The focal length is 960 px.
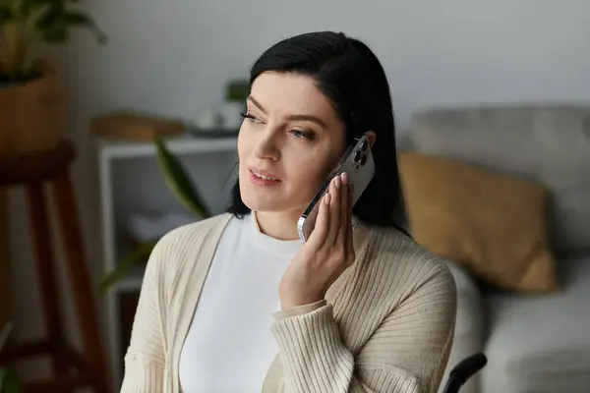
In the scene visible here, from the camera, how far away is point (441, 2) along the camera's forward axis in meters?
2.90

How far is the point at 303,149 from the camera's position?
1089mm

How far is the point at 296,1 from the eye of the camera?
111 inches

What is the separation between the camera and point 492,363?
7.31 ft

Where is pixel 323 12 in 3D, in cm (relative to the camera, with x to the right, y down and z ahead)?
(8, -54, 284)

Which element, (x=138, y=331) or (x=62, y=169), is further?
(x=62, y=169)

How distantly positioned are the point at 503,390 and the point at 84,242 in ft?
4.28

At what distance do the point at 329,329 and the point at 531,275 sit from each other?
4.91 ft

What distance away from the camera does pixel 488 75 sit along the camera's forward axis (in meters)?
2.99

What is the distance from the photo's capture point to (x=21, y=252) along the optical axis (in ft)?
8.98

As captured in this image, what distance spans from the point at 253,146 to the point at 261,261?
16 cm

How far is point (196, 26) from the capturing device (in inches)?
109

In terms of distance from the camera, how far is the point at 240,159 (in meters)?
1.13

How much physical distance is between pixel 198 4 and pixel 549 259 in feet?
3.96

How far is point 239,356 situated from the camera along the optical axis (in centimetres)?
114

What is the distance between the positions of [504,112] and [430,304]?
1676 millimetres

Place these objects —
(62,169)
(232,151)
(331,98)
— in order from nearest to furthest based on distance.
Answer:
(331,98)
(62,169)
(232,151)

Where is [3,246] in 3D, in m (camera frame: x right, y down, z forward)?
(-0.81, 0.14, 2.66)

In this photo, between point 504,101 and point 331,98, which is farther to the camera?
point 504,101

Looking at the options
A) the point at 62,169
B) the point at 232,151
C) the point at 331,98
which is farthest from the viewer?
the point at 232,151

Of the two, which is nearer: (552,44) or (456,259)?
(456,259)

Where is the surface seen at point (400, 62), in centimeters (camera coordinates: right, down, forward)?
(32, -41, 292)

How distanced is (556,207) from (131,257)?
3.88 feet
